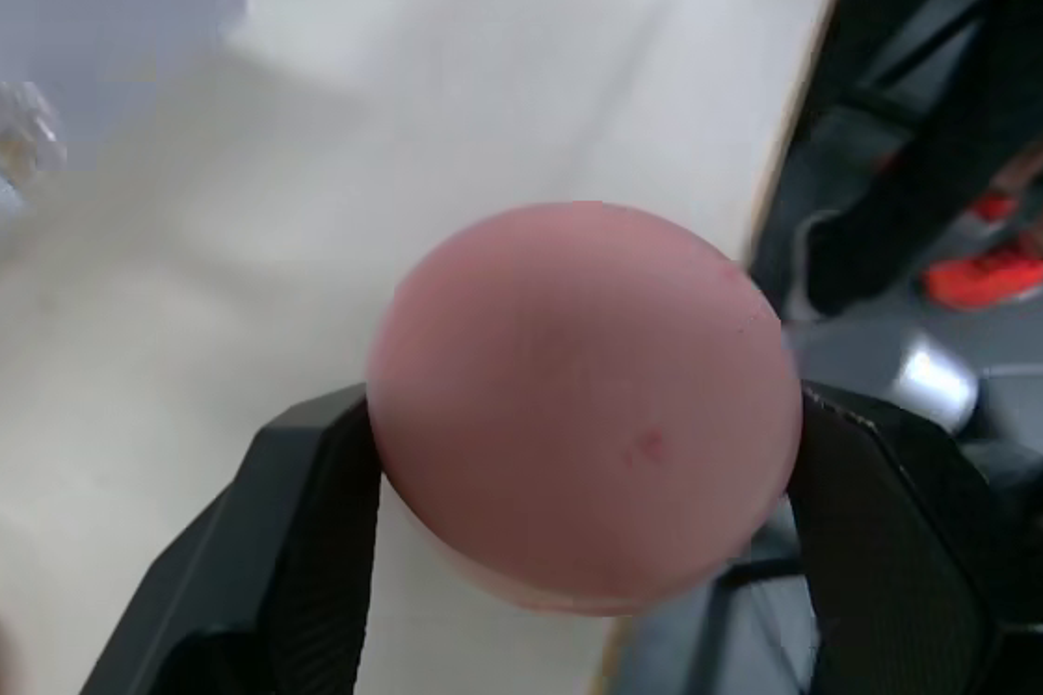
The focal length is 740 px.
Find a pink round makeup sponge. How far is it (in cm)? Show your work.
Location: (584, 396)
Edge pixels: (435, 250), (736, 551)
Size in the image = √((736 − 435)² + (551 − 250)²) = 426 px
Physical size ≈ 4.8 cm
Depth = focal length × physical size ÷ size in the image = 740 × 4.8 ÷ 426 = 8.3 cm
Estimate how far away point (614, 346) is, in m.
0.08
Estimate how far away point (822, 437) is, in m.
0.08
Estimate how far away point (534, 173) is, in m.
0.25
